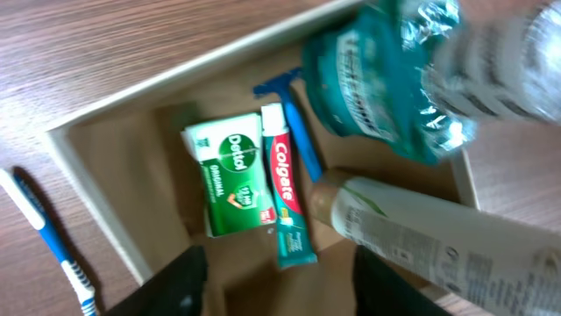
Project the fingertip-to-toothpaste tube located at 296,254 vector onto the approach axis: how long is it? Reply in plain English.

12.1 centimeters from the fingertips.

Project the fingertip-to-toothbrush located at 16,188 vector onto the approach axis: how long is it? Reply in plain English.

10.2 centimeters from the fingertips.

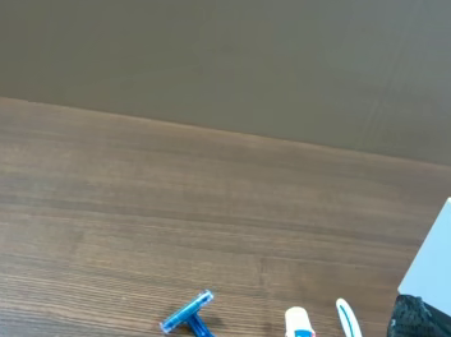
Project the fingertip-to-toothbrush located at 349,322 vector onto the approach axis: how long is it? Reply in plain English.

16.2 centimeters from the fingertips.

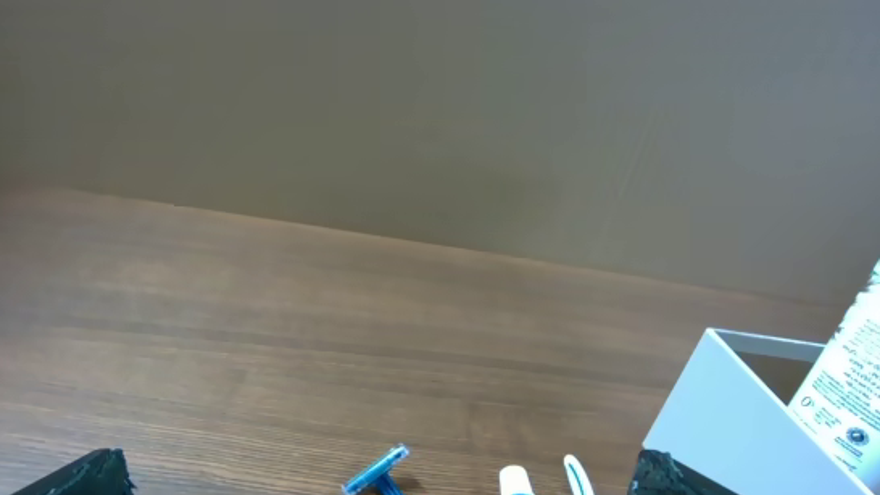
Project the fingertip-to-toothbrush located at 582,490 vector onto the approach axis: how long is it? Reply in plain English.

15.8 centimeters from the fingertips.

